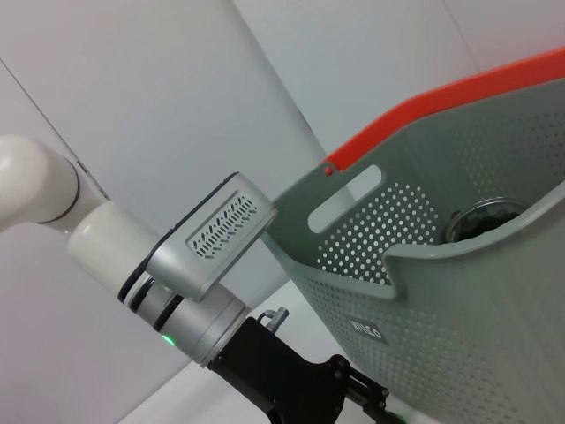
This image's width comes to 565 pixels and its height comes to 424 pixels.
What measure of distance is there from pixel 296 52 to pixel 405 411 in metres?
0.553

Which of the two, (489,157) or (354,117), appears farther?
(354,117)

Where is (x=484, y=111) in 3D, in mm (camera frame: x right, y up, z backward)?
(193, 102, -529)

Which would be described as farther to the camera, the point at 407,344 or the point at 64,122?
the point at 64,122

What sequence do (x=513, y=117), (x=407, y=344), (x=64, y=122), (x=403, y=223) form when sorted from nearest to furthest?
1. (x=407, y=344)
2. (x=513, y=117)
3. (x=403, y=223)
4. (x=64, y=122)

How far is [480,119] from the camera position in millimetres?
538

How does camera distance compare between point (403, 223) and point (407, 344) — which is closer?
point (407, 344)

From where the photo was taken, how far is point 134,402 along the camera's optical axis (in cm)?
80.8

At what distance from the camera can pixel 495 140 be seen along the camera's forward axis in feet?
1.768

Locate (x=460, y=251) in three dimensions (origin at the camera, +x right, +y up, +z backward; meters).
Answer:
(0.082, -0.017, -0.256)

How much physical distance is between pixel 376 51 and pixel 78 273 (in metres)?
0.511

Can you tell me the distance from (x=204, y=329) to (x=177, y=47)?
21.72 inches

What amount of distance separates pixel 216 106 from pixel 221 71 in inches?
2.22

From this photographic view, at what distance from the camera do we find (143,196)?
807mm

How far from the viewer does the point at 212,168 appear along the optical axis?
2.782 feet

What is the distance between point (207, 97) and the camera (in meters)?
0.843

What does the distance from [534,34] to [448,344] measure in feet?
1.064

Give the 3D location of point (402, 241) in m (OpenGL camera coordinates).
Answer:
(0.134, -0.031, -0.626)

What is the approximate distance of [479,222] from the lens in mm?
510

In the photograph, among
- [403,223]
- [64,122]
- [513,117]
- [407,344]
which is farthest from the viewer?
[64,122]

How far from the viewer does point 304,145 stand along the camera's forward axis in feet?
2.978

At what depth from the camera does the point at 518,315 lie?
0.900 ft

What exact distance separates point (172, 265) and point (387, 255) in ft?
0.516
